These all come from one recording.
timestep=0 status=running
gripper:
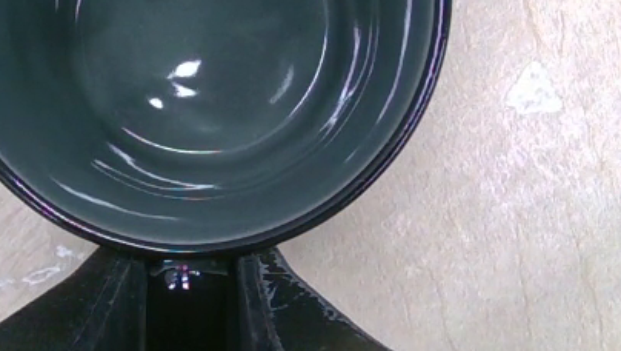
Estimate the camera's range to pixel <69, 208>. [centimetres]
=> 11.2
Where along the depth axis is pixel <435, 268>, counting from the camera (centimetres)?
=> 22.4
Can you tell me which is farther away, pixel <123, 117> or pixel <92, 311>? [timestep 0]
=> pixel <123, 117>
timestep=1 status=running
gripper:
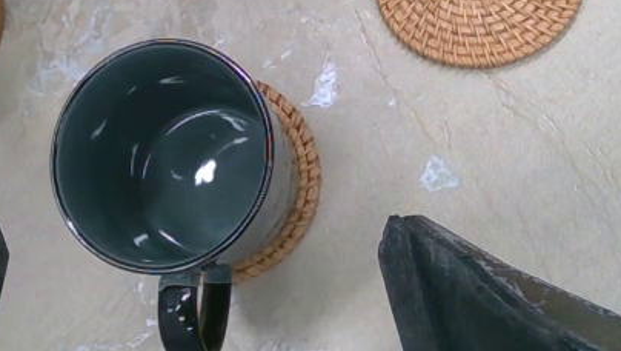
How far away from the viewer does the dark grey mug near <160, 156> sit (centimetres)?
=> 32.5
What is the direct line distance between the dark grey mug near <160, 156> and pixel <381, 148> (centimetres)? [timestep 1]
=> 10.9
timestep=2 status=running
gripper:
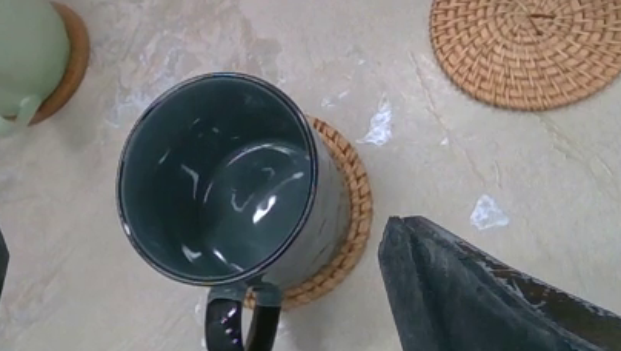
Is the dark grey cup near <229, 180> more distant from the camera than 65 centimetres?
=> No.
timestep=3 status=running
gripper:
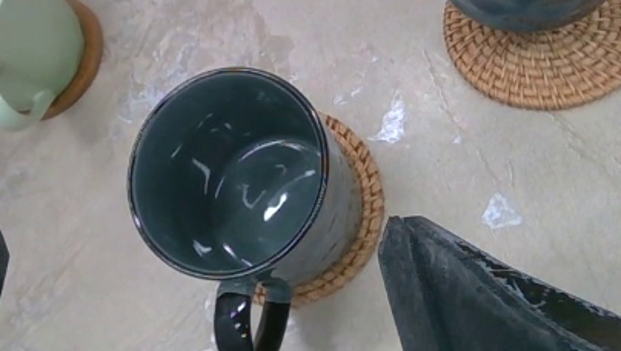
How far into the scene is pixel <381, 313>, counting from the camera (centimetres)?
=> 33.5
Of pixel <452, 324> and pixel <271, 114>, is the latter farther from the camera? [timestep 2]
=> Yes.
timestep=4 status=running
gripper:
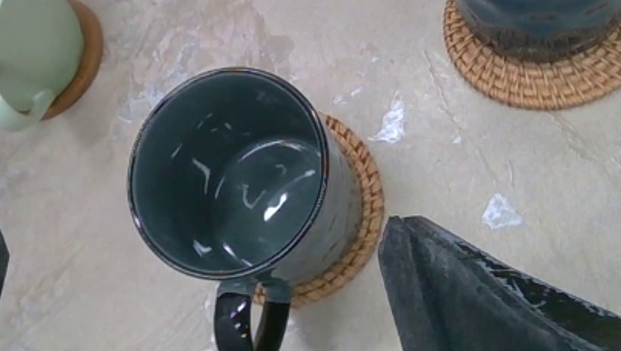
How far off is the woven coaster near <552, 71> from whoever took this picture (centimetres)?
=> 33.6
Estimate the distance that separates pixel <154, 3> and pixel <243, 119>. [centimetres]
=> 14.7
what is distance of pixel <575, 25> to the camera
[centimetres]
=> 28.2
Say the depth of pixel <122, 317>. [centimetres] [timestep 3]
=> 37.1
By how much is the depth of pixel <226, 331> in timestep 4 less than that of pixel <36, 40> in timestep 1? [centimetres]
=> 10.2
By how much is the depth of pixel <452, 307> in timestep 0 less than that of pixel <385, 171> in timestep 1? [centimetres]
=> 10.0
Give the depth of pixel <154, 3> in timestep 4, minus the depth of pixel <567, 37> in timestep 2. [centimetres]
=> 8.0
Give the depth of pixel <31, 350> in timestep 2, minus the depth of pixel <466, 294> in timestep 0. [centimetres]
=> 15.0
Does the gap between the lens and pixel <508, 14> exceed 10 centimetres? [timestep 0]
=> Yes.
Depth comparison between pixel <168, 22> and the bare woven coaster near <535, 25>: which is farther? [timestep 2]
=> pixel <168, 22>
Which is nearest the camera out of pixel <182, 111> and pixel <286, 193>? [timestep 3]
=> pixel <182, 111>
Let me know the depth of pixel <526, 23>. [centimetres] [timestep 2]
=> 34.6
